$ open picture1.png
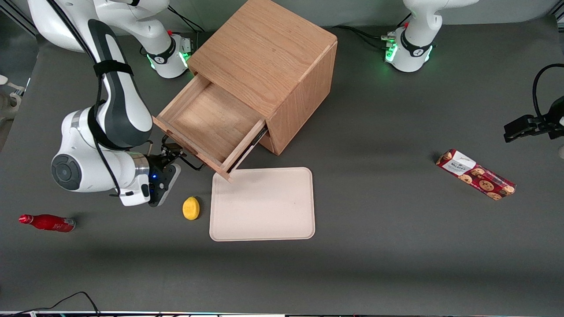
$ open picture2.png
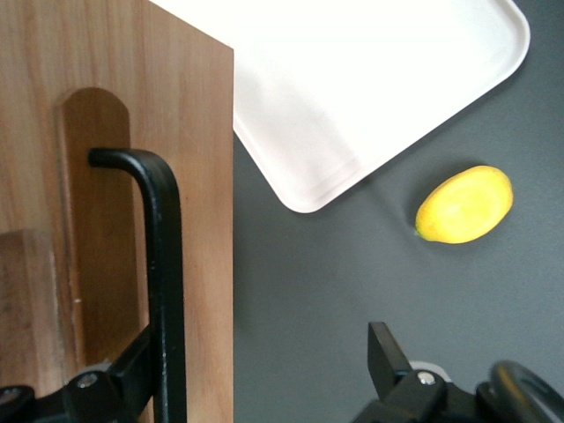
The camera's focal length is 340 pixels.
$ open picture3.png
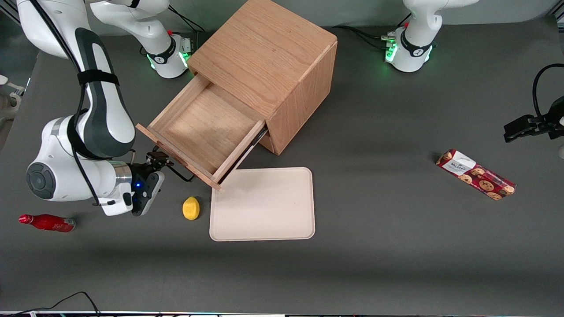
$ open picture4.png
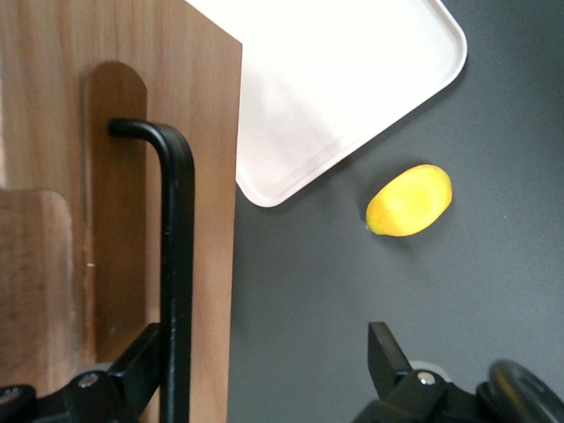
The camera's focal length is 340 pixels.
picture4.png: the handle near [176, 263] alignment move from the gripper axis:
1.2 inches left, 1.5 inches up.
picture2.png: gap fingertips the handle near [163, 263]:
2.4 inches.
